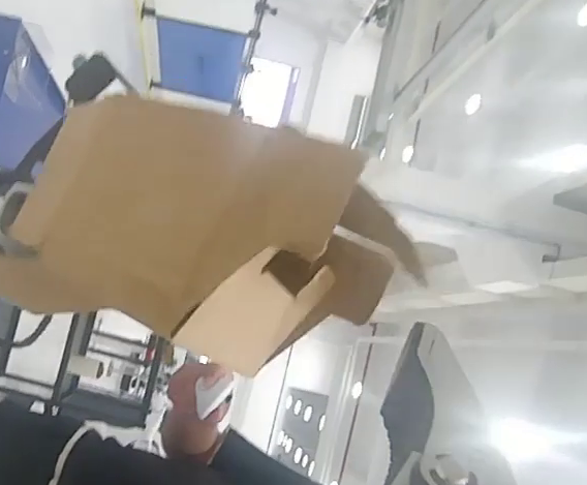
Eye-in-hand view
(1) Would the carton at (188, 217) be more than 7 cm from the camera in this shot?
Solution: yes
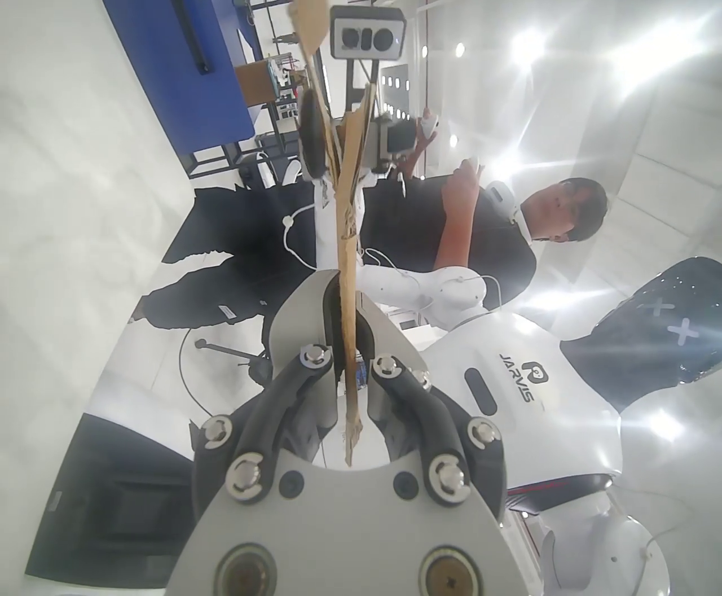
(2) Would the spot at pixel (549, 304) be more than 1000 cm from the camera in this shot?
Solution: no
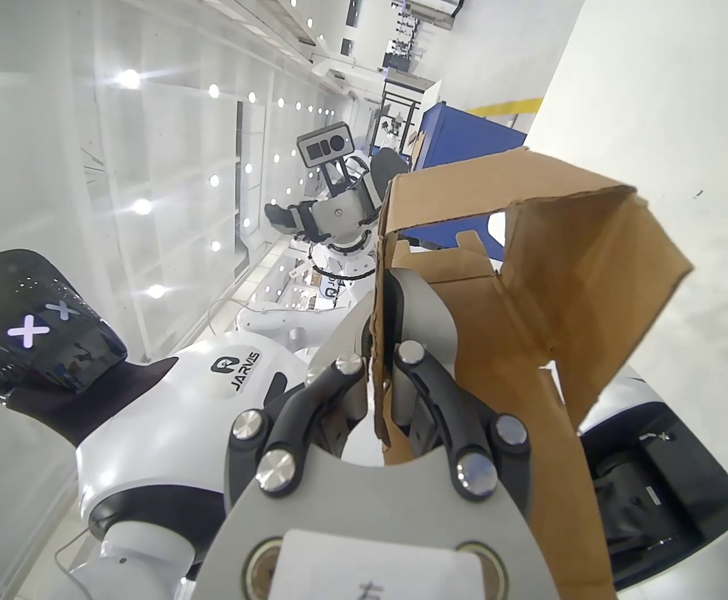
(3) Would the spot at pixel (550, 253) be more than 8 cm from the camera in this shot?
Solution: yes
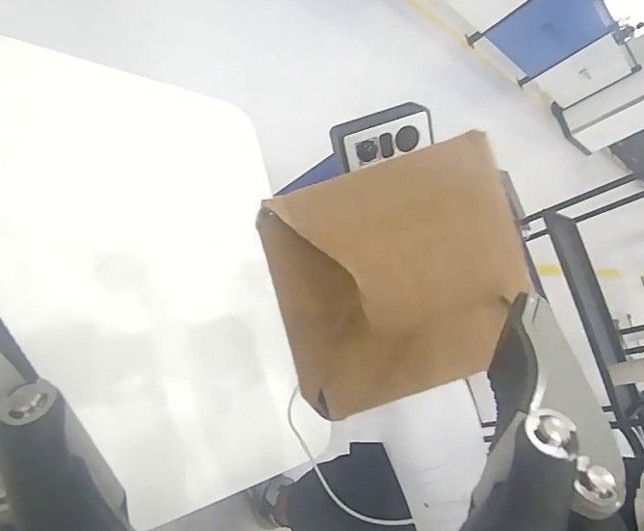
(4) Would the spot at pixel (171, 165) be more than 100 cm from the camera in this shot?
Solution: no
